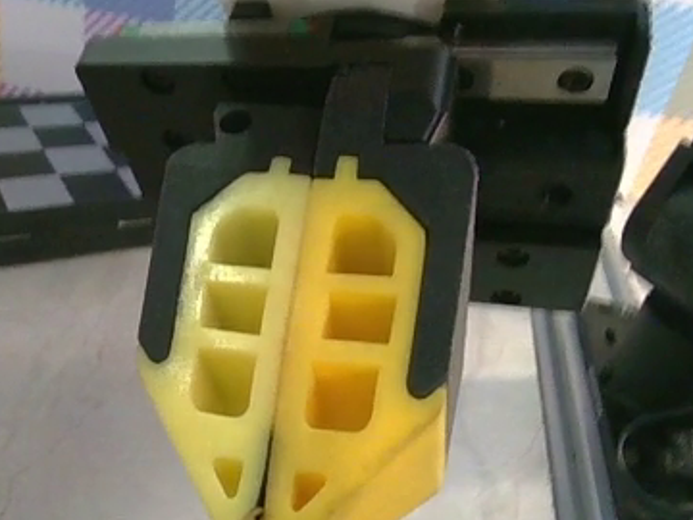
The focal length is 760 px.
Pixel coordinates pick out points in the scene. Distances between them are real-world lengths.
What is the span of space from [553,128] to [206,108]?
0.214ft

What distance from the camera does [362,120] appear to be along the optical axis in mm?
126

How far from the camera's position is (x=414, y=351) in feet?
0.371

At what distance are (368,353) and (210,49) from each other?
6.3 cm

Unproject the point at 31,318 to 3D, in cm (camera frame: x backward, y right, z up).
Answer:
(-41.6, -18.1, -3.3)

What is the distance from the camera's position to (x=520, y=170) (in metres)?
0.149

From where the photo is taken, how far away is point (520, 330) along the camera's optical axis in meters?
0.502

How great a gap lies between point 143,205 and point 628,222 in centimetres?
28.3

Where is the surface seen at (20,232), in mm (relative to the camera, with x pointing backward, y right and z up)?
(-442, -198, 18)

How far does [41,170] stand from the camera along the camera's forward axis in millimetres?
483

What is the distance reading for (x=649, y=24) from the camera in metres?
0.135

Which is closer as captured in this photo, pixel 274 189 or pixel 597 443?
pixel 274 189

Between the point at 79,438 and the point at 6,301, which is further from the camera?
the point at 6,301

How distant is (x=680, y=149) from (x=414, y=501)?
0.321 m

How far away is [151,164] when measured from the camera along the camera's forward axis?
6.21 inches

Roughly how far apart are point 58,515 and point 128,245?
0.221 meters

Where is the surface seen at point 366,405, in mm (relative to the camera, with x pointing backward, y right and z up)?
(-117, 3, -23)

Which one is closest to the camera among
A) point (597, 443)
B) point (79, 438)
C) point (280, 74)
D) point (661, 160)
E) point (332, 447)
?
point (332, 447)

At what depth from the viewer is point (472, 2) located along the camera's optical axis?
0.139 meters

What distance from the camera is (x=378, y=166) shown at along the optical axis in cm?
12.2

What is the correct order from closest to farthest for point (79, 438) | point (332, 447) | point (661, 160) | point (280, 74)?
point (332, 447) < point (280, 74) < point (79, 438) < point (661, 160)

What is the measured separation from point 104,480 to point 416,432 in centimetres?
26.0

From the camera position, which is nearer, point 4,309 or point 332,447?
point 332,447
